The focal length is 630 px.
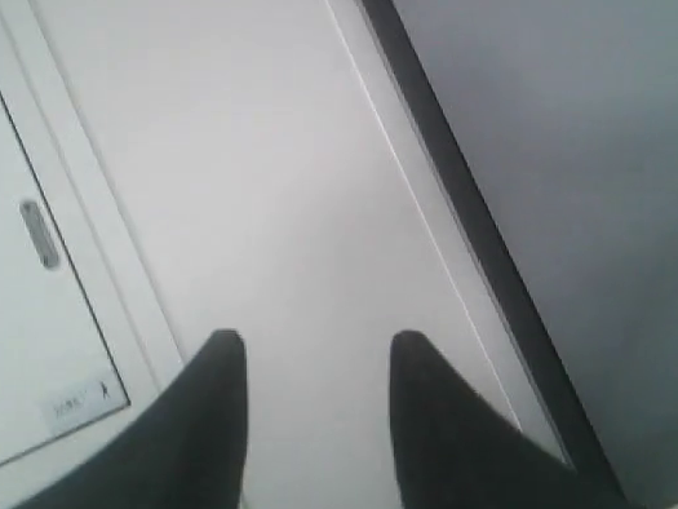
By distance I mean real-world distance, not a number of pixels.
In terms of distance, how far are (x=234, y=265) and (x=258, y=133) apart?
26.1 cm

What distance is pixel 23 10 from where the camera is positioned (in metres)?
1.138

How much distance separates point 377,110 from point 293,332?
1.549 feet

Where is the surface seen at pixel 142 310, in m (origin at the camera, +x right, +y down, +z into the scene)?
(-0.366, 0.105, 1.187)

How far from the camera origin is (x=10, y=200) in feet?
3.745

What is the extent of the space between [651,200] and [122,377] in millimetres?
953

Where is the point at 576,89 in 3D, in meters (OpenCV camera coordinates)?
(0.384, -0.267, 1.038)

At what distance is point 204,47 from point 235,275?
44.7 centimetres

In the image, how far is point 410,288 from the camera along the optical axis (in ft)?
4.200

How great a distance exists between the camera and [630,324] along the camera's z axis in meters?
1.100

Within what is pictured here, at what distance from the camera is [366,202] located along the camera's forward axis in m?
1.268

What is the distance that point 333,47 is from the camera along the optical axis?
49.27 inches

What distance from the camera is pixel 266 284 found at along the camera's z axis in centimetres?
123.3

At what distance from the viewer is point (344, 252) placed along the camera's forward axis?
125.9 centimetres

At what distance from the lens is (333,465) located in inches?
48.72

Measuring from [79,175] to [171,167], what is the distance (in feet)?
0.545

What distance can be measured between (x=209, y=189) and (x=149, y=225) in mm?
133

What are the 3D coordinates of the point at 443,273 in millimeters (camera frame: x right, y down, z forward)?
(209, 37, 1292)
